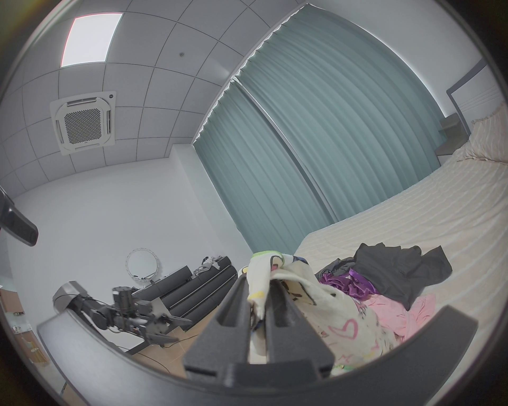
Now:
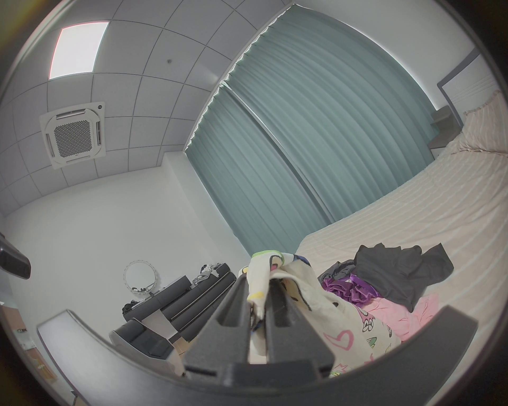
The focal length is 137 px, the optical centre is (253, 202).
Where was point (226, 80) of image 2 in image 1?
[237, 75]
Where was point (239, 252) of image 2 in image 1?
[242, 246]
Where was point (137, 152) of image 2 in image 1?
[146, 142]
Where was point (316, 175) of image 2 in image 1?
[322, 174]
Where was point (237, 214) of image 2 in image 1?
[241, 208]
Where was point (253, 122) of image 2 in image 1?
[262, 118]
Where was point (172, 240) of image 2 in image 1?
[176, 231]
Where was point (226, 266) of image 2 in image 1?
[228, 259]
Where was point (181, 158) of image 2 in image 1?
[189, 150]
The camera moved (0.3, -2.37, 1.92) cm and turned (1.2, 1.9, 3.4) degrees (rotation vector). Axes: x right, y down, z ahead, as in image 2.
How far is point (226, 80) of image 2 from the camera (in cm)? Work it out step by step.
In image 1: (237, 75)
Lens distortion: too large to triangulate
Estimated depth ≈ 165.7 cm
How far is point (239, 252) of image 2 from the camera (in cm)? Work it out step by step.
In image 1: (242, 246)
Lens distortion: small
With the camera's turn undone = (242, 246) rotated by (-1.2, -1.9, -3.4) degrees = (240, 250)
Disparity in y = 250 − 252 = -2 px, too small to triangulate
Estimated depth ≈ 235.7 cm
